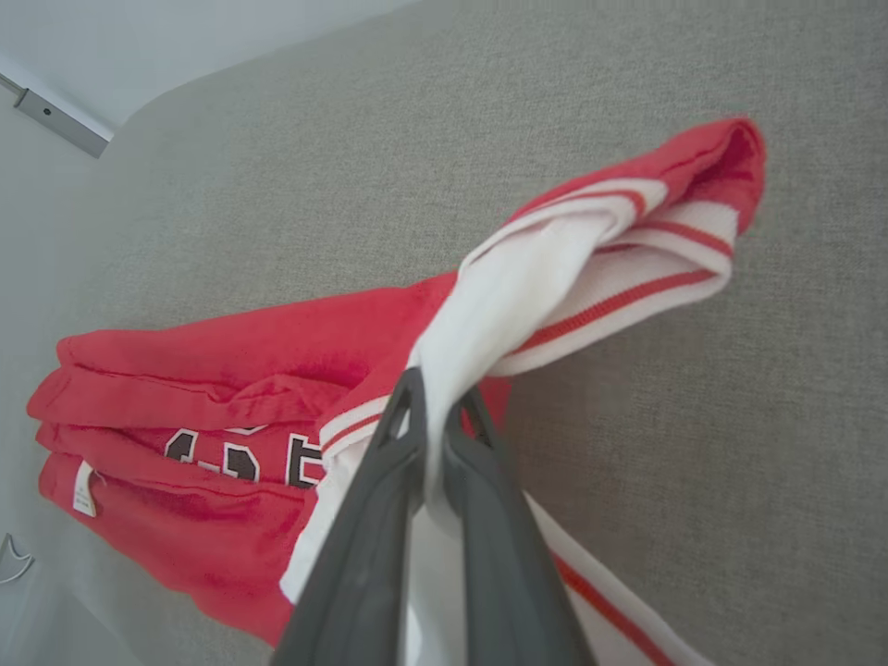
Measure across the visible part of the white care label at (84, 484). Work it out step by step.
True size ≈ 3.0 cm
Edge pixels: (84, 461), (84, 513)
Size in pixels = 513 − 461 = 52 px
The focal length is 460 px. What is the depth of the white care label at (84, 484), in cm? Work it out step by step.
Depth = focal length × true size / size in pixels = 460 × 3.0 / 52 = 26.5 cm
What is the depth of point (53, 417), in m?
0.273
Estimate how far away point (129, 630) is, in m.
0.251
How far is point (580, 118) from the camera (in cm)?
19.5
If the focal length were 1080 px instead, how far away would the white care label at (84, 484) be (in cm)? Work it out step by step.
Depth = focal length × true size / size in pixels = 1080 × 3.0 / 52 = 62.3 cm
